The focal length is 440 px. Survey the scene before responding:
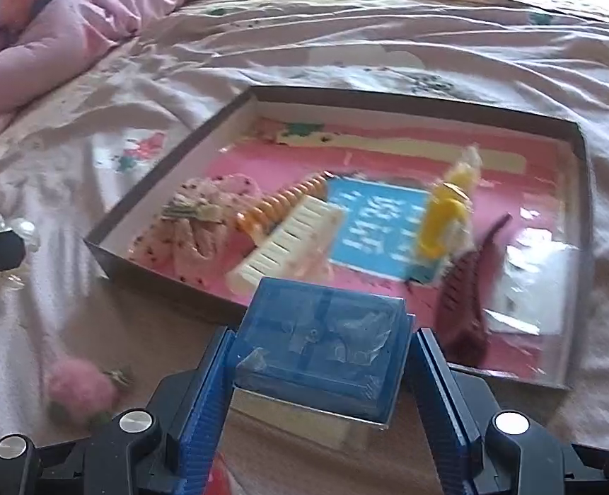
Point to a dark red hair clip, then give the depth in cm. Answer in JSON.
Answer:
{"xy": [465, 294], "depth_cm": 20.1}

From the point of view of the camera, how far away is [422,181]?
30.6cm

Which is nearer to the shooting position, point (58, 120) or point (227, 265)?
point (227, 265)

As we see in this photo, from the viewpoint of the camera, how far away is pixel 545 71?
1.281ft

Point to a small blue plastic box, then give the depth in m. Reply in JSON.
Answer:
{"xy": [324, 337], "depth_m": 0.101}

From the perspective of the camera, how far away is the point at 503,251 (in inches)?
9.07

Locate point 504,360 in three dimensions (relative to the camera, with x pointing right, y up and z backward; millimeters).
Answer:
(96, -55, -189)

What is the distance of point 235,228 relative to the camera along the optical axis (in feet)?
0.933

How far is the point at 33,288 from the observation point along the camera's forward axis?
0.283 meters

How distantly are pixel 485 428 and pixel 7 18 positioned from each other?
942 millimetres

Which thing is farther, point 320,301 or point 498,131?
point 498,131

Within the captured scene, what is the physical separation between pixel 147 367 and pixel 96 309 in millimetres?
68

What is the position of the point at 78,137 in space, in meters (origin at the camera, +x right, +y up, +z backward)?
(-0.283, 0.134, -0.478)

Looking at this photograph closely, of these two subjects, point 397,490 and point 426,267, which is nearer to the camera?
point 397,490

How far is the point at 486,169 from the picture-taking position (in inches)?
11.96

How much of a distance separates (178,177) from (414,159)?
0.188 meters

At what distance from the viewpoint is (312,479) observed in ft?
0.575

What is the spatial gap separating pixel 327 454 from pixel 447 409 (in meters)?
0.119

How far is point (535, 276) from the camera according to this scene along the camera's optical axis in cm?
21.1
